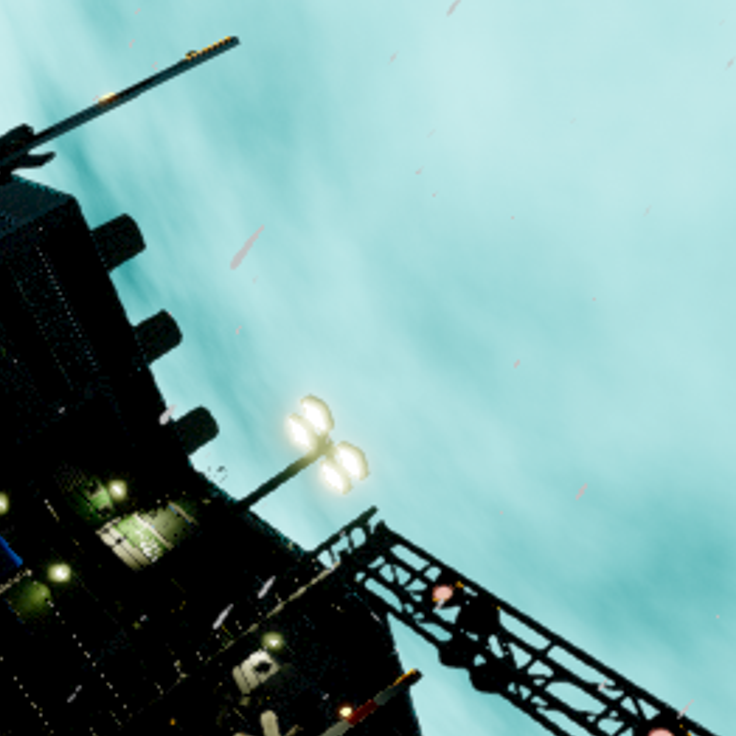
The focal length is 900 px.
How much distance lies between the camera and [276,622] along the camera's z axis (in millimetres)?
16105

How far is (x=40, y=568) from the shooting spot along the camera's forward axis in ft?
106

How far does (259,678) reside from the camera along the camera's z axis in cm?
3575

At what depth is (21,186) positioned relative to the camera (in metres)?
44.4

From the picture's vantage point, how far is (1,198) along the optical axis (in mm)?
43779

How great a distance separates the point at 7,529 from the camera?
3439 cm

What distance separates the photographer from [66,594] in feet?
101

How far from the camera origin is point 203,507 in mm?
44640

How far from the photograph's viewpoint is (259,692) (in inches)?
1377
